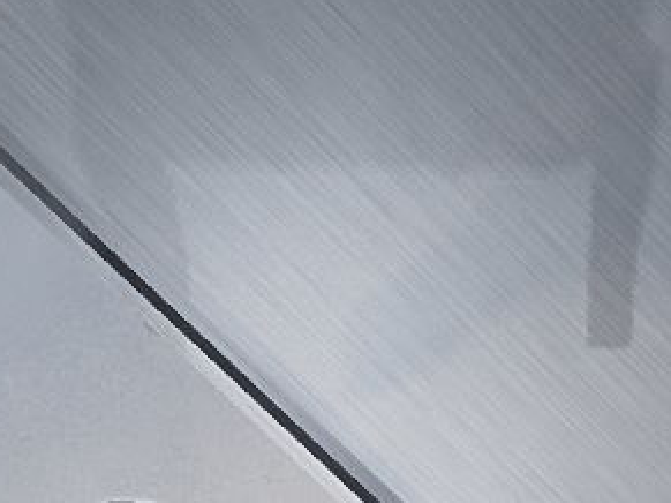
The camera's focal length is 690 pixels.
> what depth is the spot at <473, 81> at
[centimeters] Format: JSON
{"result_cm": 16}
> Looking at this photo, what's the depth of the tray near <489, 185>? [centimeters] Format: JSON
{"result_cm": 16}
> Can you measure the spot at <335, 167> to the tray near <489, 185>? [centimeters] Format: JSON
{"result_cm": 4}
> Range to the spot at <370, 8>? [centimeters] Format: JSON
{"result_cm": 16}
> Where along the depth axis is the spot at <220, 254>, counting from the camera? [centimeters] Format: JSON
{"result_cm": 16}
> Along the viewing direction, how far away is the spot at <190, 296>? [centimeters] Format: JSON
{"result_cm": 16}
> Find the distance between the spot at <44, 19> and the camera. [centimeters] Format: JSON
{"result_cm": 16}
